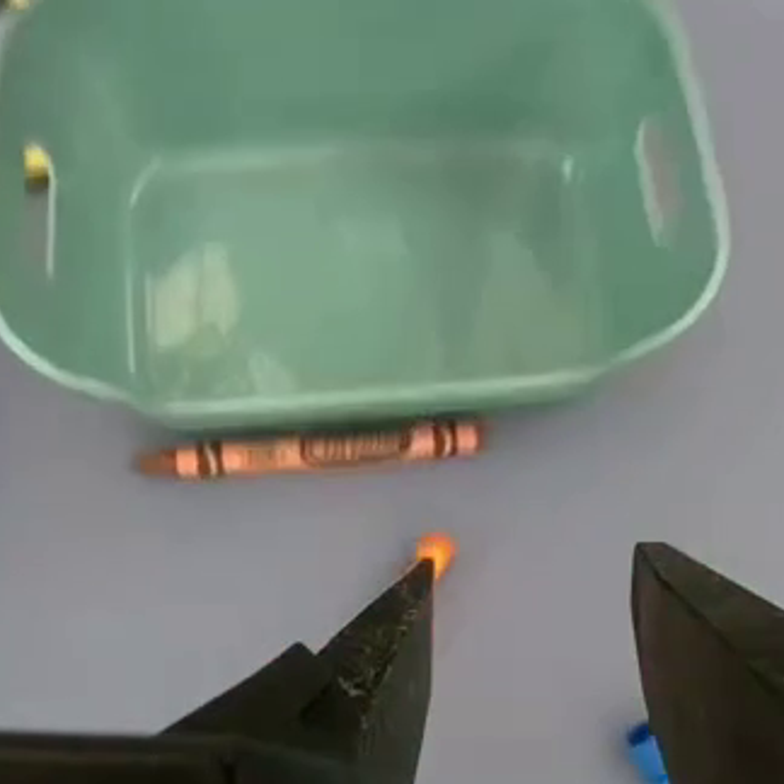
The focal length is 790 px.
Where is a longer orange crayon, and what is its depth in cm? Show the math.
Position in the image: (308, 453)
Opposite edges: (139, 467), (486, 436)
Apparent size = √((486 - 139)² + (467 - 436)²) = 348 px
Real size ≈ 9.1 cm
Depth = focal length · real size / apparent size = 790 · 9.1 / 348 = 20.7 cm
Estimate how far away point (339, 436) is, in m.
0.20
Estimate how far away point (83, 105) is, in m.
0.19
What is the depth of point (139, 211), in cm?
22.0
